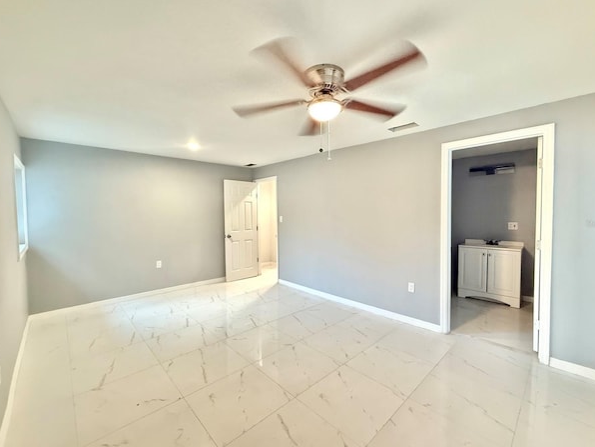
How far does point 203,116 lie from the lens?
255 cm

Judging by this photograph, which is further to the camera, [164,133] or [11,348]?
[164,133]

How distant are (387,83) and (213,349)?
9.16ft

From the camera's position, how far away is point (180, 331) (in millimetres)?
3036

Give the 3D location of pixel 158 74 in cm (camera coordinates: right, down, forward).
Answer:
(-93, -100, 180)

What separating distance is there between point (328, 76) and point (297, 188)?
9.68 ft

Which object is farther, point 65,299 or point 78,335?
point 65,299

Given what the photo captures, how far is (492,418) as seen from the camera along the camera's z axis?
1.69m

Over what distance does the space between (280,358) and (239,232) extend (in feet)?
10.6

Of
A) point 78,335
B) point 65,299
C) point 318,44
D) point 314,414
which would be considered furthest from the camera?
point 65,299

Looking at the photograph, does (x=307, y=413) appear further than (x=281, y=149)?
No

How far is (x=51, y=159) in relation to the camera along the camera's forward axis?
3481 millimetres

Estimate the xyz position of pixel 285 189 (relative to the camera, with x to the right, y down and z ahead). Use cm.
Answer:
(-22, -62, 479)

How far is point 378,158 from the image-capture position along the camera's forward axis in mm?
3393

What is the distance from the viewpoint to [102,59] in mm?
1633

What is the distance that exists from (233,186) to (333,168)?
7.18ft

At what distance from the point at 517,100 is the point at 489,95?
1.02 ft

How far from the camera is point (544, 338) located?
7.43 ft

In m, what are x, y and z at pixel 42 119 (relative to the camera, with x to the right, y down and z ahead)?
(-2.51, -1.02, 2.67)

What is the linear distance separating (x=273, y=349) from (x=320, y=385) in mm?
697

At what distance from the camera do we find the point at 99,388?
207cm

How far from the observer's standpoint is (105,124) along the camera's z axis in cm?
281

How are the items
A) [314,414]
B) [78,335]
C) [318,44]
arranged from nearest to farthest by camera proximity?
[318,44] → [314,414] → [78,335]
